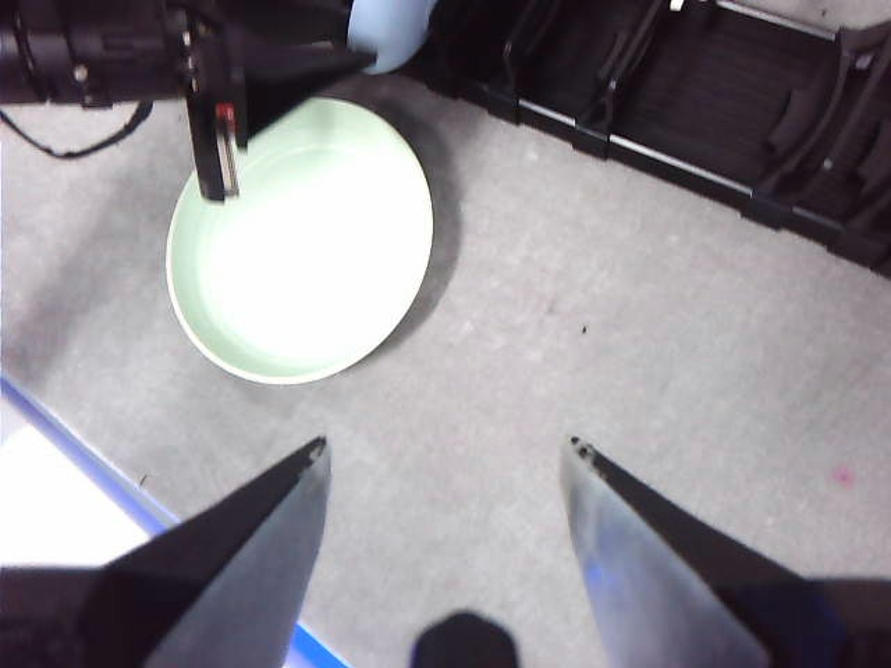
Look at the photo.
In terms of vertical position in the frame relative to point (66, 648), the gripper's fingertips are further up.
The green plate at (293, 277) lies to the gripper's left.
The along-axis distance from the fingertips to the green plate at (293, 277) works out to 320 mm.
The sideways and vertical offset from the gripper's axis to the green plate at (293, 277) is 117 mm left and 54 mm down.
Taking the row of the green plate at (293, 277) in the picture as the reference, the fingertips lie below it.
